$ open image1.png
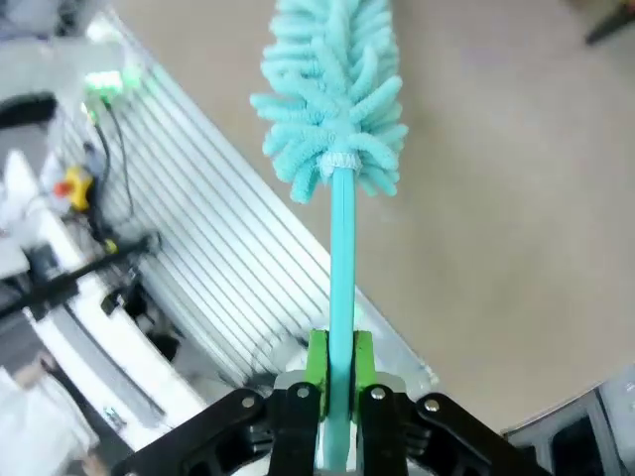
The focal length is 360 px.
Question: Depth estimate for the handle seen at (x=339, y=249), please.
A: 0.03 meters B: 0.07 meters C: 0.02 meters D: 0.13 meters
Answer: D

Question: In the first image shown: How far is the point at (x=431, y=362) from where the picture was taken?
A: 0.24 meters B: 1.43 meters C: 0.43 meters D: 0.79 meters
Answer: C

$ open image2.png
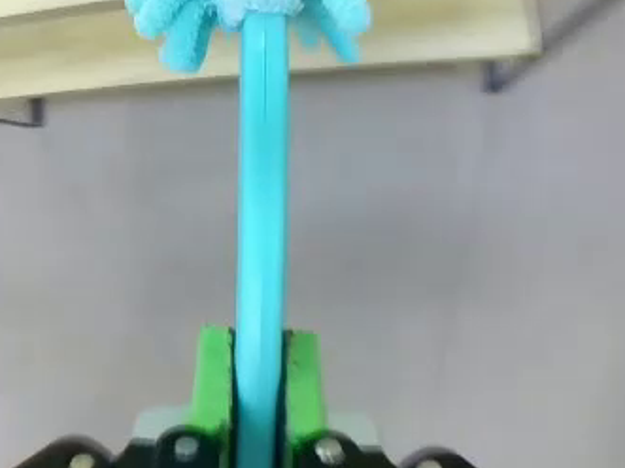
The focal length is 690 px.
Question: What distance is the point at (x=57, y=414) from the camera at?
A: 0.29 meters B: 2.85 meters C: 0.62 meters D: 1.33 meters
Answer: C

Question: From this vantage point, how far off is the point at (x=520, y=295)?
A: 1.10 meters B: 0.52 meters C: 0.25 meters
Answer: B

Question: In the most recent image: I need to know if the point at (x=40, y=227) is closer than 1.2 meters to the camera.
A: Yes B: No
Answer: A

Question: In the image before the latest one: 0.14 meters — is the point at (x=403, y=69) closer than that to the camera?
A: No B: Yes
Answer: A

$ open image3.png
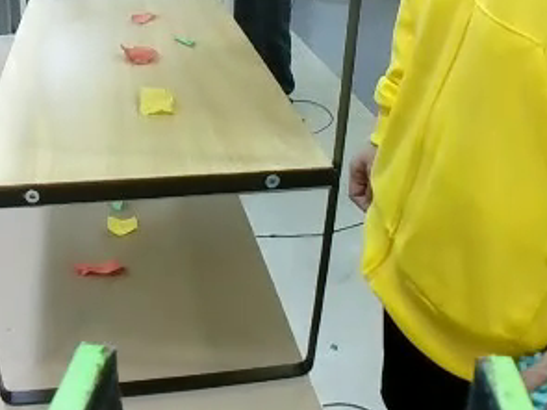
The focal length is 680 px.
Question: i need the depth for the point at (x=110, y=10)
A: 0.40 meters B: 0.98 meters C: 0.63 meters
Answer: C

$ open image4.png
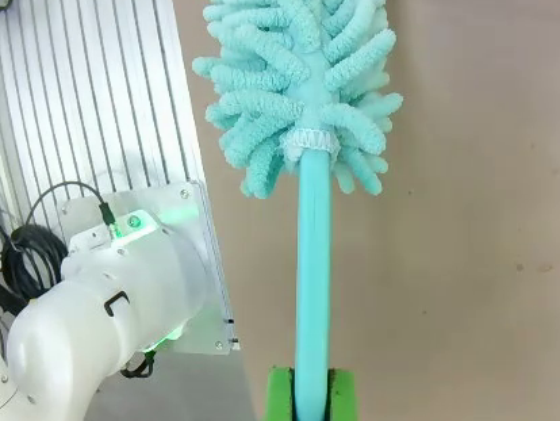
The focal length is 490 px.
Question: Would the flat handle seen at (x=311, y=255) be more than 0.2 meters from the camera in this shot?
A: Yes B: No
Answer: B

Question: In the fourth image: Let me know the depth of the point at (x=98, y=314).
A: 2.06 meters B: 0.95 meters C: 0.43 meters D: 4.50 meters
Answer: C

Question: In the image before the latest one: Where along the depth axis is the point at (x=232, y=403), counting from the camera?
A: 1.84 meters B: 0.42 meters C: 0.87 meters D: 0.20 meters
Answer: B

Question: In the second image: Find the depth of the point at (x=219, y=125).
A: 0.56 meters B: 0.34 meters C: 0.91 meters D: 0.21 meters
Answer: A

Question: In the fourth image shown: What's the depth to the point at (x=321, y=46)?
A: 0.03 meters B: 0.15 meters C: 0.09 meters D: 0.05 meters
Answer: B

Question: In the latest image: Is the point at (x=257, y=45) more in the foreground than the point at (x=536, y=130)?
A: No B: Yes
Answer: B

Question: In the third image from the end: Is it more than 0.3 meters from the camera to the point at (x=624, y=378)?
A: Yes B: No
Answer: A

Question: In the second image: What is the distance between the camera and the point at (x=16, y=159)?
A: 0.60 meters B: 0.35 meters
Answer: A

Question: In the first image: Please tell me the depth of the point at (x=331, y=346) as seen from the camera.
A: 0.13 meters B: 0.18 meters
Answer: A

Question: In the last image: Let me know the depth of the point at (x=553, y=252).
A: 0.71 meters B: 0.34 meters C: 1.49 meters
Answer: B

